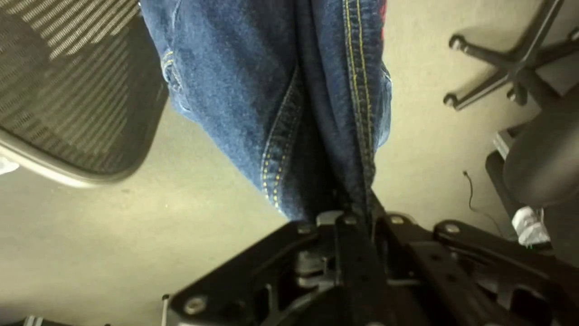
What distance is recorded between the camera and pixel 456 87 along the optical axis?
1.431 m

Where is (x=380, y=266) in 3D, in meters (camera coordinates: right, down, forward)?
(0.026, 0.029, 0.095)

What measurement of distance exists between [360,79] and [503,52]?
1478 mm

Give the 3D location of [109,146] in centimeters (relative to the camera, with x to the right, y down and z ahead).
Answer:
(-23.2, -2.3, 42.4)

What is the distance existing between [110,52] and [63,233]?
6.433ft

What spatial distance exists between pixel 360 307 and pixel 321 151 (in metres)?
0.083

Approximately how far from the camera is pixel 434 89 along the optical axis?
1431 mm

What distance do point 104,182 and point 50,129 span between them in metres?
0.084

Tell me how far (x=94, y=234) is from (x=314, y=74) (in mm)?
2250

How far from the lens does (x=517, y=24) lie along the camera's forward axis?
123.6cm

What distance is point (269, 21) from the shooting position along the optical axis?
5.49 inches

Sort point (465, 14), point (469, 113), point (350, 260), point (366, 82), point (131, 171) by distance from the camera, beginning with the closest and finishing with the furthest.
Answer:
point (350, 260)
point (366, 82)
point (131, 171)
point (465, 14)
point (469, 113)

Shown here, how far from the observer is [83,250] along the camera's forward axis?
211.5cm

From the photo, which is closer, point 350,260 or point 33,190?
point 350,260

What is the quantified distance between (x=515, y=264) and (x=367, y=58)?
0.296 ft

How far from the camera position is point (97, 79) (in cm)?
41.2

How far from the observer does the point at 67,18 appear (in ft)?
1.217

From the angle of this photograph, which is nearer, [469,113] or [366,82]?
[366,82]

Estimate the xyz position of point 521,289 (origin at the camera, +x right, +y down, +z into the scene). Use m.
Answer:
(0.070, 0.038, 0.100)

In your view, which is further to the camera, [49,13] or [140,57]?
[140,57]

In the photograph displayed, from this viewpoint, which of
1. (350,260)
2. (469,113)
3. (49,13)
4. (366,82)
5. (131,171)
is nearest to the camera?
(350,260)

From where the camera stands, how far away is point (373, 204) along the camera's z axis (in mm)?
142

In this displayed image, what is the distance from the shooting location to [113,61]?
0.432 metres
